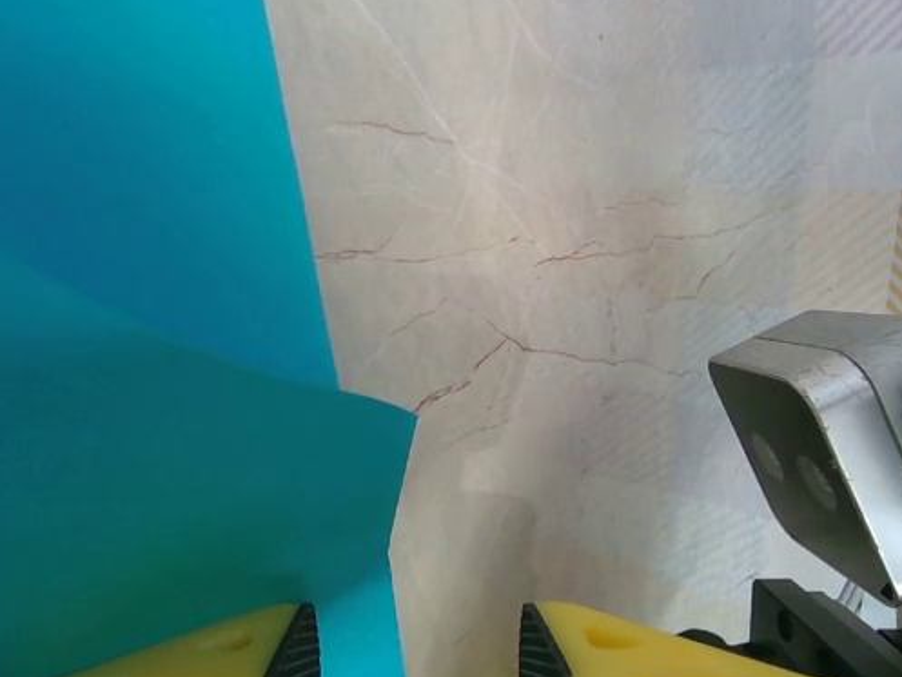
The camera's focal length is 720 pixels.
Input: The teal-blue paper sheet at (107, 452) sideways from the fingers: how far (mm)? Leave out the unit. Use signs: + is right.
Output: -32
